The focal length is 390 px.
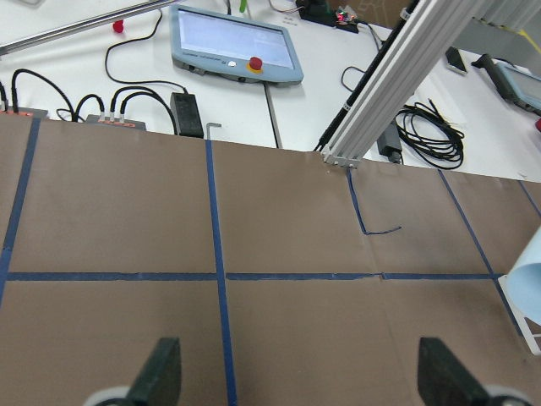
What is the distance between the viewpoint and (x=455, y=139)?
3.356 ft

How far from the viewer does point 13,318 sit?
396 mm

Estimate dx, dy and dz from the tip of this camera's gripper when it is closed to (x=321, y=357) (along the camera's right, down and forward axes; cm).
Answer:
(4.9, 13.3, 32.8)

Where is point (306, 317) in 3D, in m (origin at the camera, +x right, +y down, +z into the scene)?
(0.044, 0.147, 0.512)

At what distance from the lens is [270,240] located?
1.841 ft

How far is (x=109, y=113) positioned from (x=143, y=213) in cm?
25.7

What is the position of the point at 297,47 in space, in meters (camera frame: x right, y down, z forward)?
(0.065, -0.413, 1.033)

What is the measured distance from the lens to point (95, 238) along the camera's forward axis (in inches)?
18.59

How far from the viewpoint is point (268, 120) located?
0.820 m

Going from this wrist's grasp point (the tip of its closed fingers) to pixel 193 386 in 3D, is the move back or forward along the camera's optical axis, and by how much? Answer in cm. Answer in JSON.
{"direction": "forward", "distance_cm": 26.0}

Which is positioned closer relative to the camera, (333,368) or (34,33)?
(333,368)

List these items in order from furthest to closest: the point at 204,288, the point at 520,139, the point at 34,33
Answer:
the point at 520,139 > the point at 34,33 > the point at 204,288

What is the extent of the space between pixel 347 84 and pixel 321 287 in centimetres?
65.0

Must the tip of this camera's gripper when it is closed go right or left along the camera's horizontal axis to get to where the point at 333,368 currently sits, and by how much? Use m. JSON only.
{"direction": "right", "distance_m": 0.063}

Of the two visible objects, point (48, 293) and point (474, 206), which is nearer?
point (48, 293)

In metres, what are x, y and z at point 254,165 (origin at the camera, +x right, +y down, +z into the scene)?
(-0.030, -0.063, 0.630)

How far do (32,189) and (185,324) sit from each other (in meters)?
0.250

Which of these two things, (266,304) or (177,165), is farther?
(177,165)

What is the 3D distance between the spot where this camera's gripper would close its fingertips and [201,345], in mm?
318

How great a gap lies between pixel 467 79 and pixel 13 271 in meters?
1.356

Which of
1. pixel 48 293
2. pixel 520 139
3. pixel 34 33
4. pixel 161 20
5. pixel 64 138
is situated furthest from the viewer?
pixel 520 139

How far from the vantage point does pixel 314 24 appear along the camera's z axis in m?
1.144

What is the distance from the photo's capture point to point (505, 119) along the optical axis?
1222mm

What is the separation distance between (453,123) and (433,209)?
473 millimetres

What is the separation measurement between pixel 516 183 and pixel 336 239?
53.7 cm

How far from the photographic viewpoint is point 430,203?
2.408 ft

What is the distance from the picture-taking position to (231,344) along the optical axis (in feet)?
1.503
